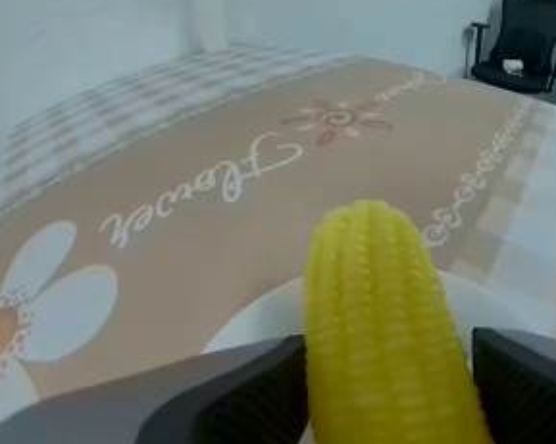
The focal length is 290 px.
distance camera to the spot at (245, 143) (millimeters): 274
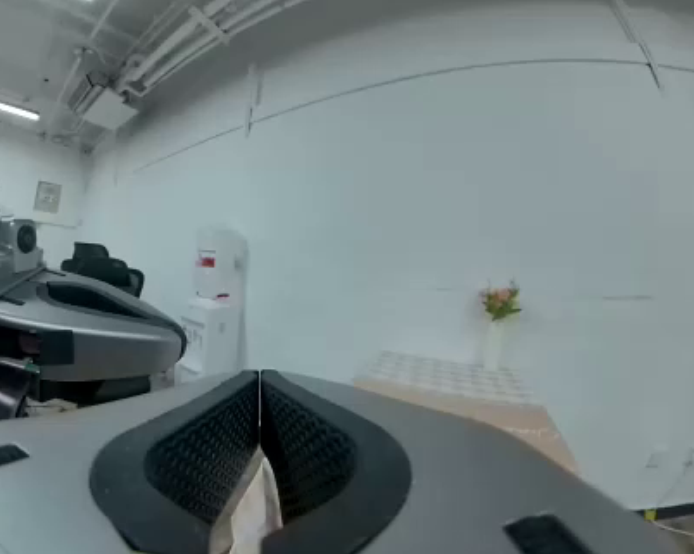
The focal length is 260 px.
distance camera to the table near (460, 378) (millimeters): 959
